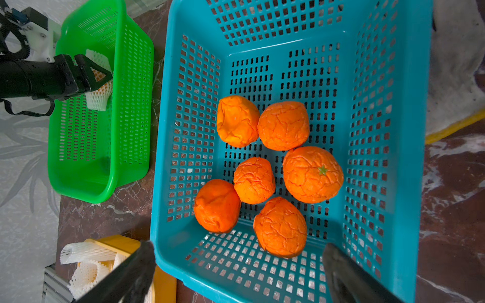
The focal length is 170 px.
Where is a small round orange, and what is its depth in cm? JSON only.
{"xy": [218, 202], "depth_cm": 23.2}
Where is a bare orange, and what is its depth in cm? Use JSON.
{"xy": [255, 186], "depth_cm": 21.6}
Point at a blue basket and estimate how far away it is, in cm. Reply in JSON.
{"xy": [337, 55], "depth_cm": 23.4}
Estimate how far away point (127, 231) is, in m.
0.41
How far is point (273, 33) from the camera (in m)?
0.26
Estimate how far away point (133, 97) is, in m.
0.33
